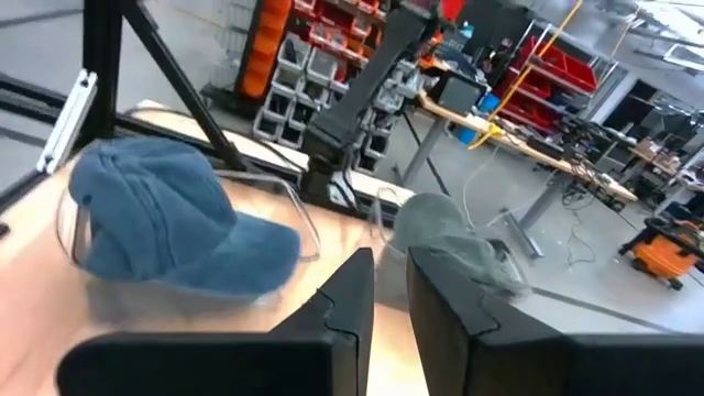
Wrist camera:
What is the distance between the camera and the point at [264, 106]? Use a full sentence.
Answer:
From the lens, the point at [264, 106] is about 2.16 m away.
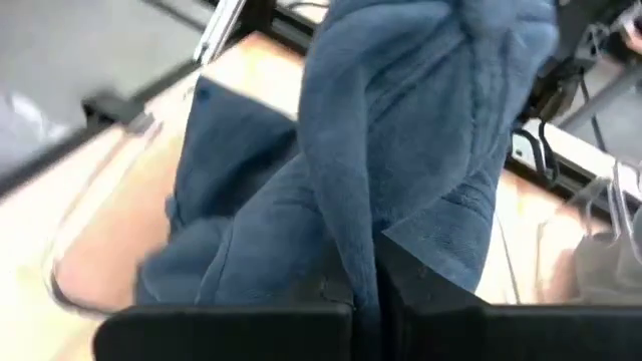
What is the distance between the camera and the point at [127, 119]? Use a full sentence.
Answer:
From the lens, the point at [127, 119] is about 0.30 m away.
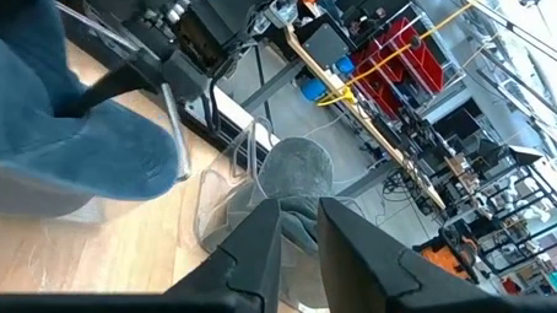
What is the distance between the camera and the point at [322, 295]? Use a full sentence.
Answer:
From the lens, the point at [322, 295] is about 0.49 m away.
